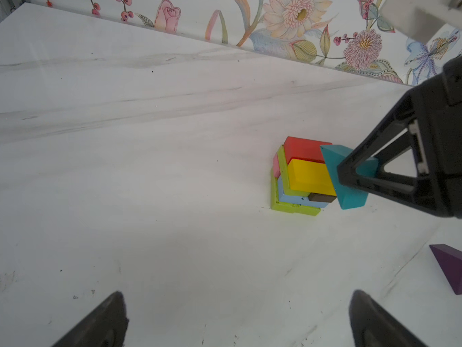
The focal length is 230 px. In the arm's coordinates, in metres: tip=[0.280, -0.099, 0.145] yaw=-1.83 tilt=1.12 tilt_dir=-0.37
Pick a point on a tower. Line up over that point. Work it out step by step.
Tower: at (300, 178)
Where the gripper would land: (203, 334)
Error right in the image: about 0.087 m
Error up in the image: about 0.128 m
Image right, in the arm's axes = (cos(yaw), sin(yaw)) = (cos(-1.83), sin(-1.83)) = (-0.256, -0.967)
Image up, in the arm's axes = (-sin(yaw), cos(yaw)) = (0.967, -0.256)
Move = error right * image right + error up * image up = 0.087 * (-0.256, -0.967) + 0.128 * (0.967, -0.256) = (0.102, -0.117) m
Target = tip + move = (0.280, -0.099) + (0.102, -0.117) = (0.382, -0.216) m
Length of the move = sqrt(0.102^2 + (-0.117)^2) = 0.155 m
Lined up before moving (within 0.02 m)? 0.155 >= 0.02, so no
